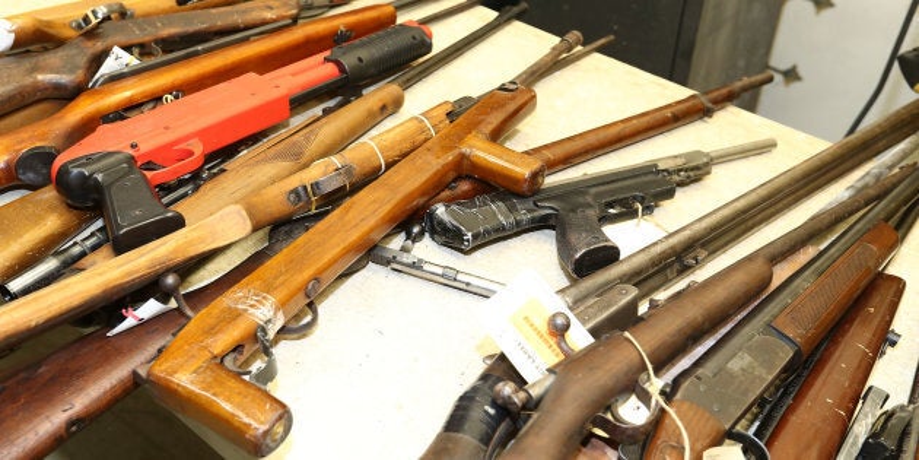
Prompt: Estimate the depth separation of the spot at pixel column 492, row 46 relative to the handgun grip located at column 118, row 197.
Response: 0.63m.

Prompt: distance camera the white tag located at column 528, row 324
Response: 1.20m.

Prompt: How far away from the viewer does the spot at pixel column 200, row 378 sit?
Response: 1.13m.

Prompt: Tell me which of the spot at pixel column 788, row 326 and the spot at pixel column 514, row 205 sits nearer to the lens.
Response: The spot at pixel column 788, row 326.

